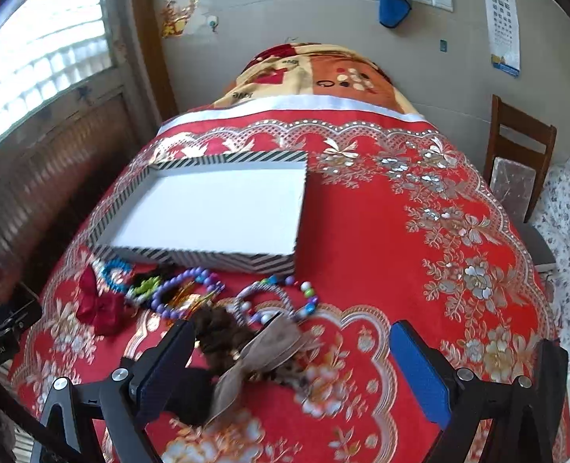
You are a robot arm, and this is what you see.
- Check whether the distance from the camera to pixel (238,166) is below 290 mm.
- no
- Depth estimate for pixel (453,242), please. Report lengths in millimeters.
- approximately 276 mm
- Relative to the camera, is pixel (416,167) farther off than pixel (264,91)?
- no
